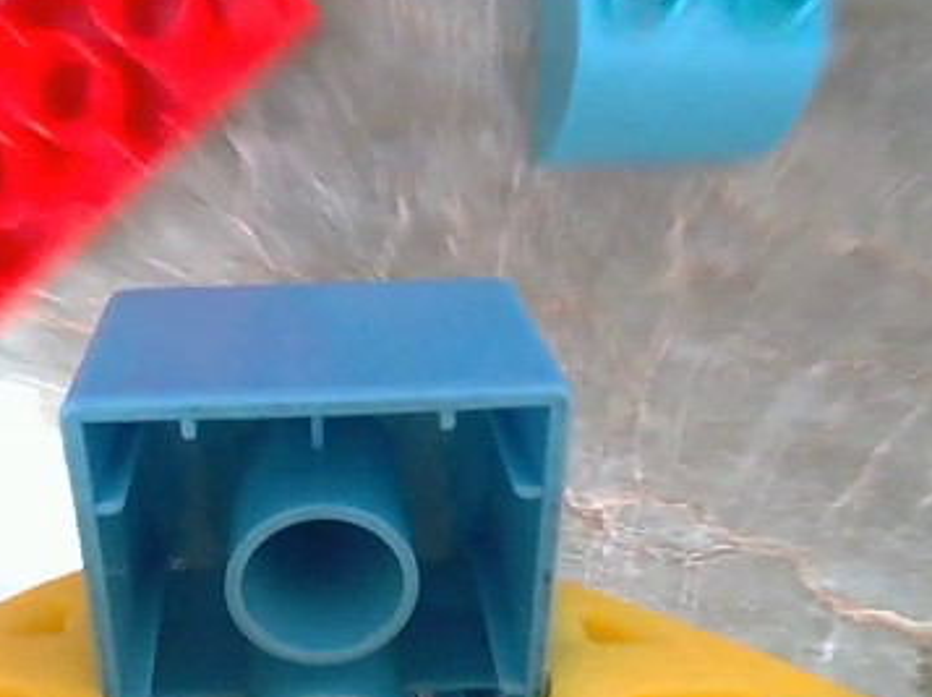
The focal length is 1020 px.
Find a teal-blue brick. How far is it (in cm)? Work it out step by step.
Location: (317, 471)
Opposite edges: (87, 580), (554, 580)
Size in pixels = 554 - 87 = 467 px
Real size ~ 2.9 cm
Depth = focal length * real size / size in pixels = 1020 * 2.9 / 467 = 6.3 cm
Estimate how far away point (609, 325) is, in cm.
16.2
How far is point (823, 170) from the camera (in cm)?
15.9
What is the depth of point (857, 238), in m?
0.160
